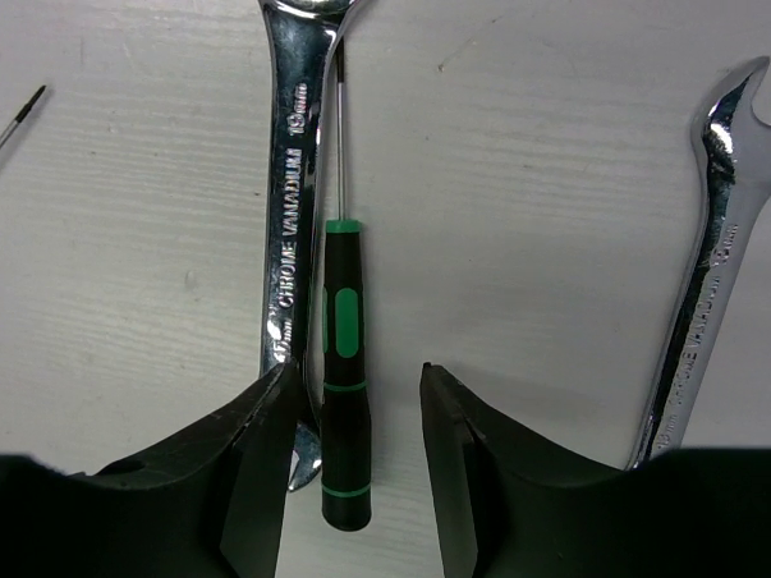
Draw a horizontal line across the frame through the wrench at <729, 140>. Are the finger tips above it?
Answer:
no
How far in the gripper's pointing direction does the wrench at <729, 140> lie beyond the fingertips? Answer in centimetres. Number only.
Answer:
4.1
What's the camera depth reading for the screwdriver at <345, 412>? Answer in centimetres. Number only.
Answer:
15.7
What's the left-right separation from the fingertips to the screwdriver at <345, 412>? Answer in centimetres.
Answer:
left by 0.4
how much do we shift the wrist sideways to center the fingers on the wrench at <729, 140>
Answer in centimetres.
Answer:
right by 10.1
